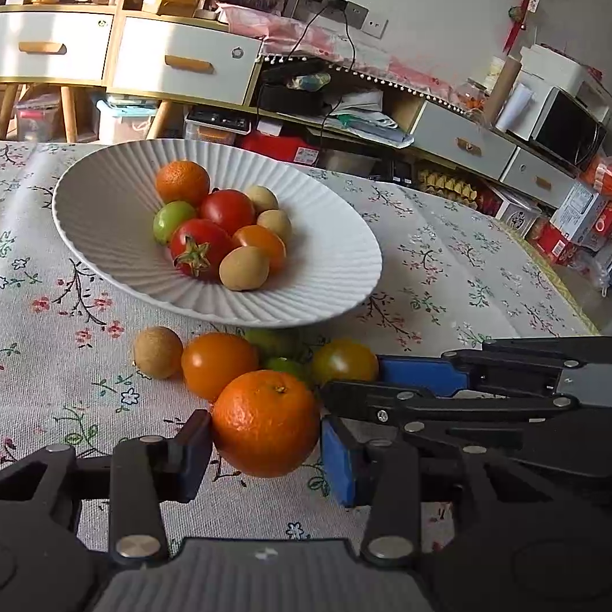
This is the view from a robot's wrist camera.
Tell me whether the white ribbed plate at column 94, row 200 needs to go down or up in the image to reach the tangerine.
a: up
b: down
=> b
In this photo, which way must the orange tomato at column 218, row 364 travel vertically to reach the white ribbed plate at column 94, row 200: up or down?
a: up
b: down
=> a
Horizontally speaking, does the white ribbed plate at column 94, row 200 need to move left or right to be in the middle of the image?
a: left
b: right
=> b
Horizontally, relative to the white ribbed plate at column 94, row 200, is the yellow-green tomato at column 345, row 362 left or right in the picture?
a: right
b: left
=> a
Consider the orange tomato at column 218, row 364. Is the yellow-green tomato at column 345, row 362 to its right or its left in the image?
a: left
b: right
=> b
